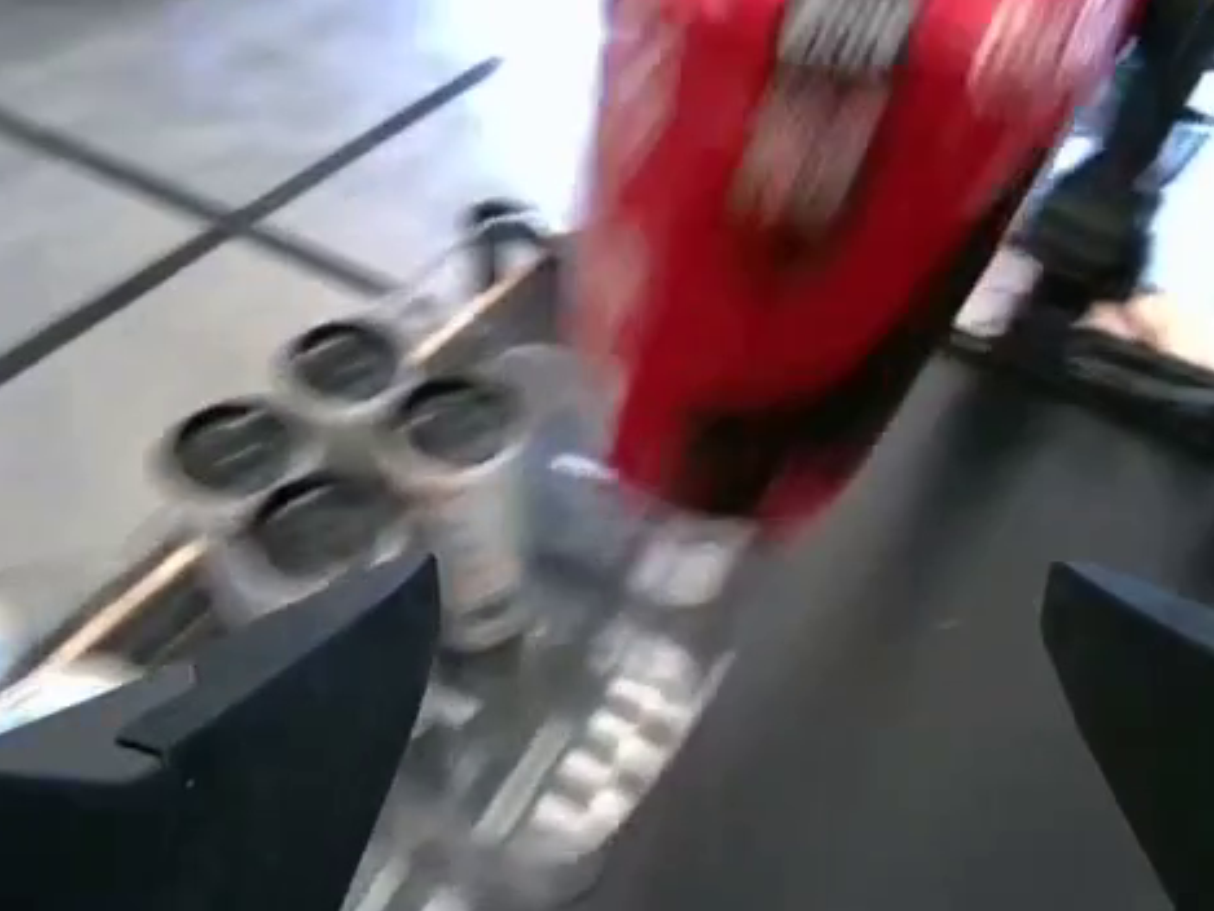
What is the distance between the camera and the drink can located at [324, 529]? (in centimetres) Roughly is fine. roughly 33 cm
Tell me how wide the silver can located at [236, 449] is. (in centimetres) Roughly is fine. roughly 6 cm
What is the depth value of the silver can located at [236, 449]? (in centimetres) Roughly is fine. roughly 35 cm
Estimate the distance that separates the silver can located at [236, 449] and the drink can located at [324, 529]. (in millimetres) roughly 59 mm
